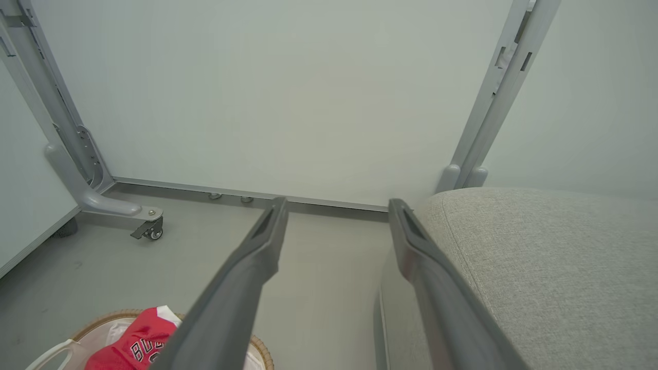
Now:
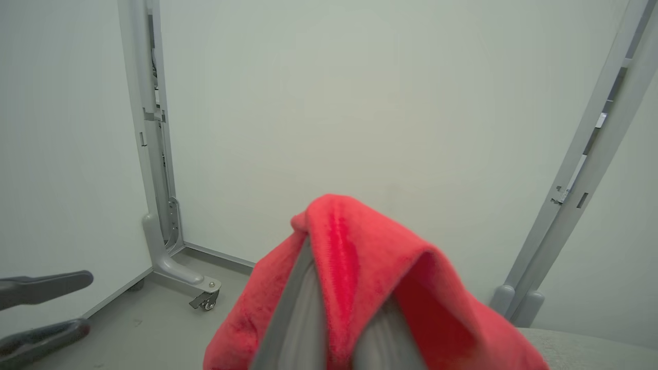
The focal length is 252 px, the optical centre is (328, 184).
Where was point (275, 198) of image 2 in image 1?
[201, 106]
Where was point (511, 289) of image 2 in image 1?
[457, 167]
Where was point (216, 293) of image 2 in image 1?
[159, 220]
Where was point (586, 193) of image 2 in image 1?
[530, 53]
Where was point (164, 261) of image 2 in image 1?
[89, 196]
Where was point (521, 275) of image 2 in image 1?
[466, 153]
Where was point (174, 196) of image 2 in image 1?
[81, 124]
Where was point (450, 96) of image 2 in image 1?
out of view
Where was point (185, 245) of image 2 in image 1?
[115, 181]
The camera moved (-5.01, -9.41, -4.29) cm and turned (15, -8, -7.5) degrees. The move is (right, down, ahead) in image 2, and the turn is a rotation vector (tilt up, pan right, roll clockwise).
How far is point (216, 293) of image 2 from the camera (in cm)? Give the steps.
Same point in image 1: (159, 220)
Lens distortion: small
Without the rotation = (159, 220) rotated by (-15, 8, 7.5) degrees = (190, 265)
Shift in y = 265 - 293 = -28 px
Pixels from centre = 265 - 184 = 81 px
Depth = (focal length * move down - pixels from centre * move ahead) / shift = (252 * (-9.41) - 81 * (-4.29)) / (-28) = (-2371.32 - (-347.49)) / (-28) = -2023.83 / (-28) = 72.3 cm
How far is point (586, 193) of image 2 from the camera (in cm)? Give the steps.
Same point in image 1: (530, 53)
Lens distortion: too large to triangulate
Depth by eye ≈ 51.0 cm
